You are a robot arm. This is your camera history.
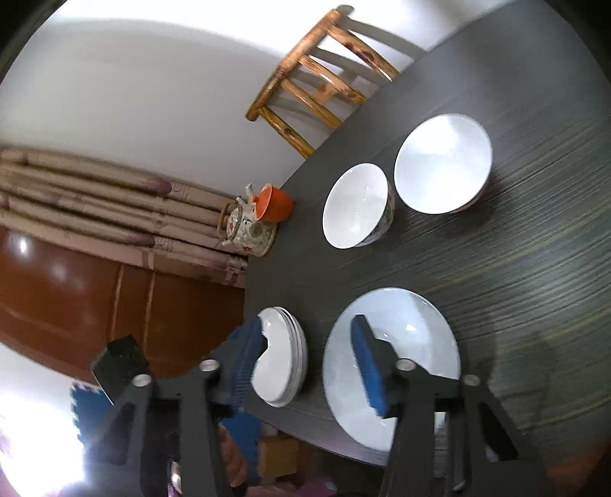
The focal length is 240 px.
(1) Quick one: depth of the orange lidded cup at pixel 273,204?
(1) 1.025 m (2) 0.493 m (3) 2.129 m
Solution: 2
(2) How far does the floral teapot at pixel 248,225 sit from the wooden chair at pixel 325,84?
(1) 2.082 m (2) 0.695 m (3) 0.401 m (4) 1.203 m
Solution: 3
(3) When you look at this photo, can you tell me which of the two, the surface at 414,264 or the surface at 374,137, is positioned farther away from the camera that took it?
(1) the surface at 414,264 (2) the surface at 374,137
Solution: 2
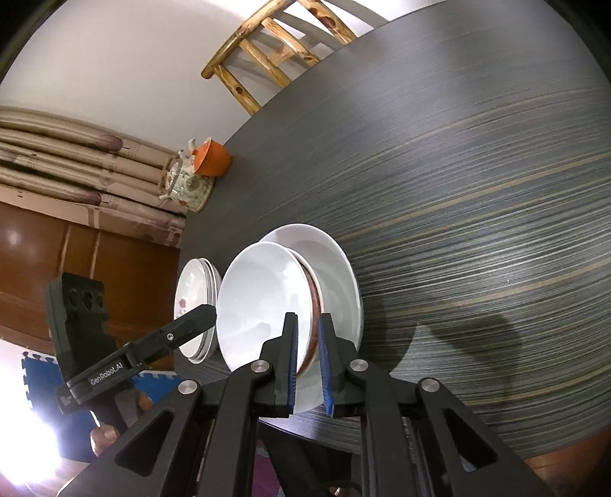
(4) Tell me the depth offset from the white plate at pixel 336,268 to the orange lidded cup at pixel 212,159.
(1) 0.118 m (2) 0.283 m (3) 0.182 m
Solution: 2
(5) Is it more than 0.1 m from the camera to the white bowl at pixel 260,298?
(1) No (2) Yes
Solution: 2
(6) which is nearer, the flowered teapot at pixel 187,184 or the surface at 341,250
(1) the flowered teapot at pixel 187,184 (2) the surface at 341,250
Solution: 2
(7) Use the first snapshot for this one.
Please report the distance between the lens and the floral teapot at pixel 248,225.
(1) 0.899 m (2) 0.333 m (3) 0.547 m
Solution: 3
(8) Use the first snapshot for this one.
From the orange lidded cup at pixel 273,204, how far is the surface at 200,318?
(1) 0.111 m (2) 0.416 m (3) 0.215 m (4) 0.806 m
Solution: 4
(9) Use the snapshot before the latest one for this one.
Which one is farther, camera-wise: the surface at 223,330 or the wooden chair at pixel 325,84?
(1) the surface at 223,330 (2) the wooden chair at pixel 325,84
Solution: 1
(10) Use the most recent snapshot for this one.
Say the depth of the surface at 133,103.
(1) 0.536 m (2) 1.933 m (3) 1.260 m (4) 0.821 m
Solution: 1
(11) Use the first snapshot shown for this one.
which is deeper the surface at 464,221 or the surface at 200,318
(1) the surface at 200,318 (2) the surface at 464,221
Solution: 1
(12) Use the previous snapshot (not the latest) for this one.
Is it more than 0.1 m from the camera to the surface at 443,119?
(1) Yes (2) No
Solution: 1
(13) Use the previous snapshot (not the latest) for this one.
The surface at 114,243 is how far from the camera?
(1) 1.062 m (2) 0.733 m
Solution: 2
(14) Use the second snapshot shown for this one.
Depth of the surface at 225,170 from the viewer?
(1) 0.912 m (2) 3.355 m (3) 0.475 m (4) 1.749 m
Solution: 3
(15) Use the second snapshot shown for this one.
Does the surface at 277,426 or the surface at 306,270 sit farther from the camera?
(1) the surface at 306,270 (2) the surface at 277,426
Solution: 2
